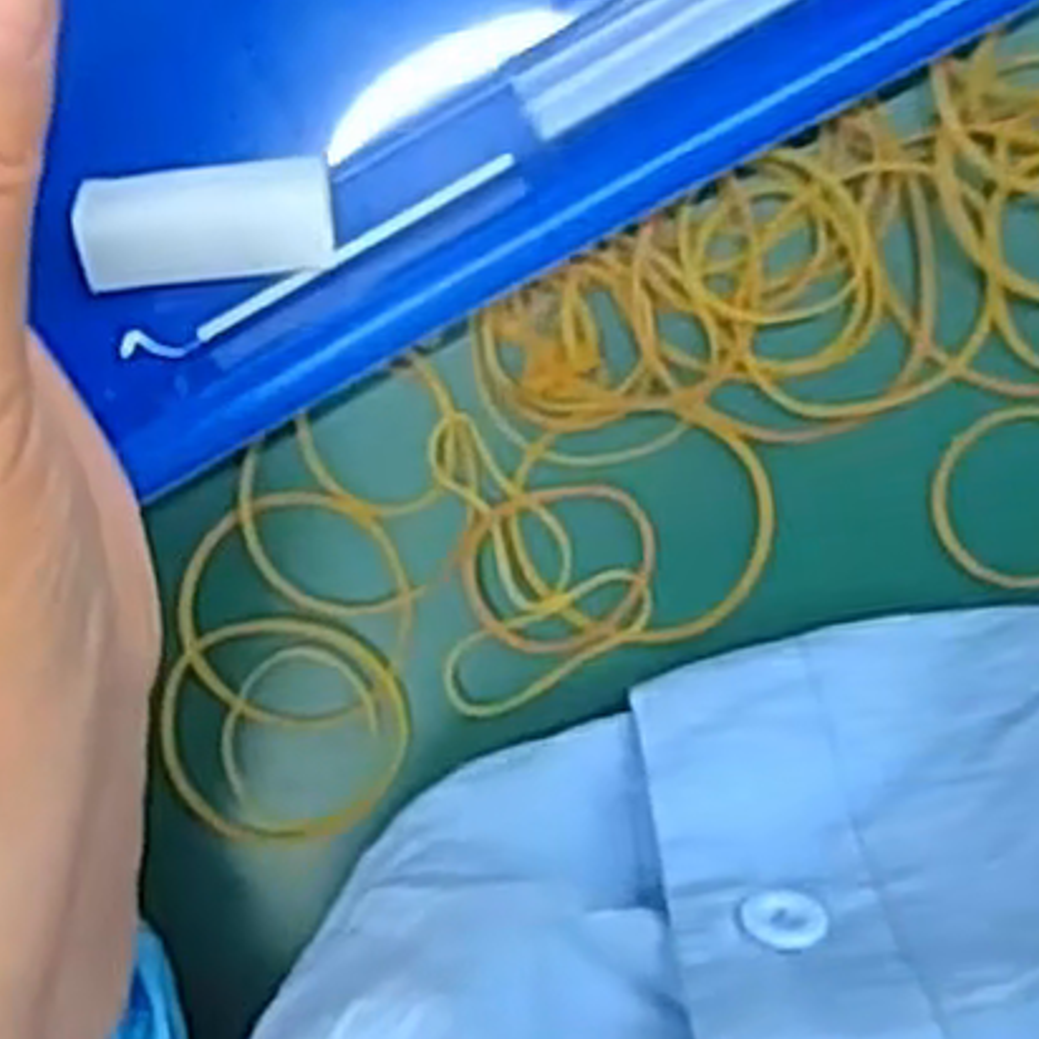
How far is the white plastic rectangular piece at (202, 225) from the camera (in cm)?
34.0
